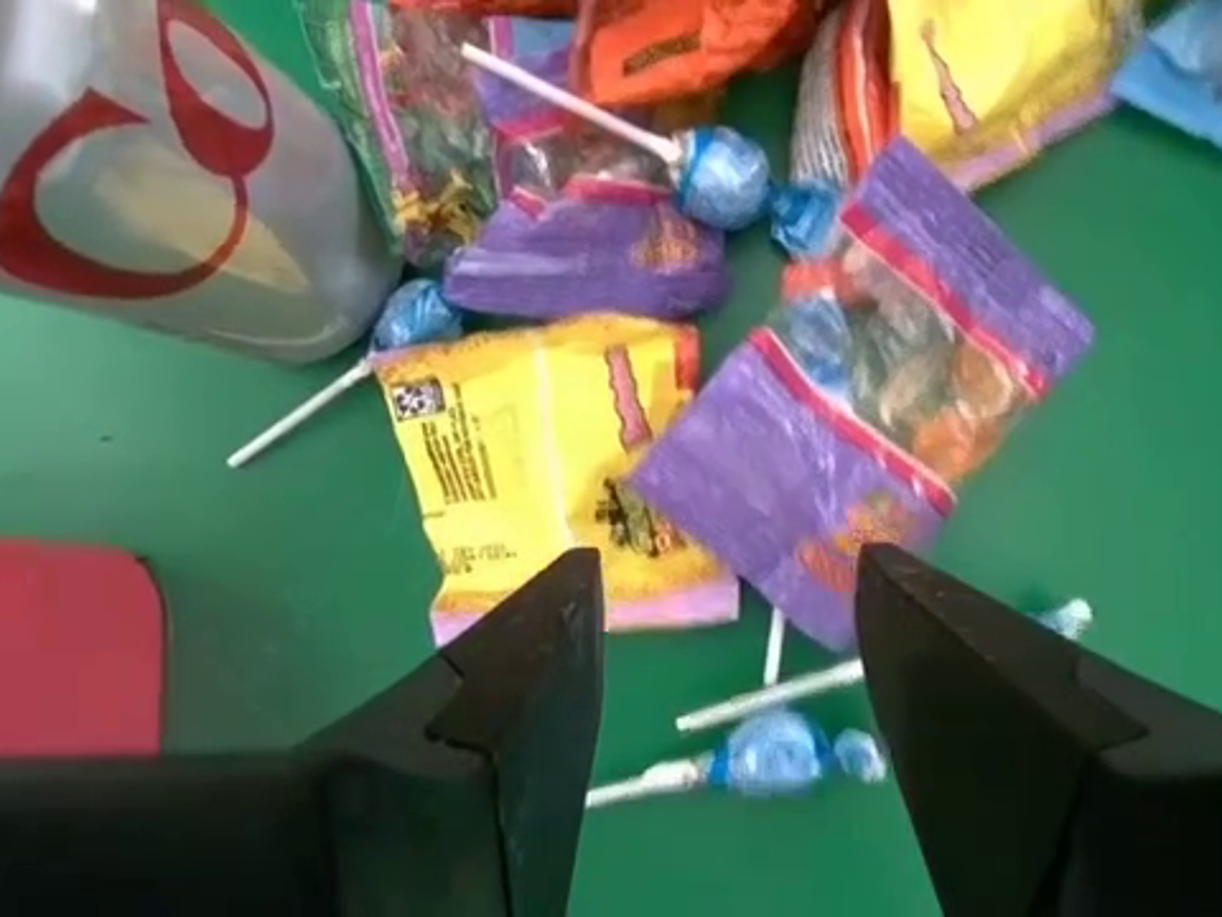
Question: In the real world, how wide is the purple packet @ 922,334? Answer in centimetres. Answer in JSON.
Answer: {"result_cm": 6.0}

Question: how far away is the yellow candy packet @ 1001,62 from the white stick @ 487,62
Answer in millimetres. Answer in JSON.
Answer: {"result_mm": 111}

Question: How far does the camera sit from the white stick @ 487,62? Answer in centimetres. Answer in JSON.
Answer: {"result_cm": 18.1}

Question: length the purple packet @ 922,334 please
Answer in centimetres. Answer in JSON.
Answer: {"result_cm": 9.5}

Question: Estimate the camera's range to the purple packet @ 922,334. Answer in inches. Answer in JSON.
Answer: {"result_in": 7.3}

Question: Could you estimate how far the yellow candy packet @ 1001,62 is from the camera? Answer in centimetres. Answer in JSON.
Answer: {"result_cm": 17.3}

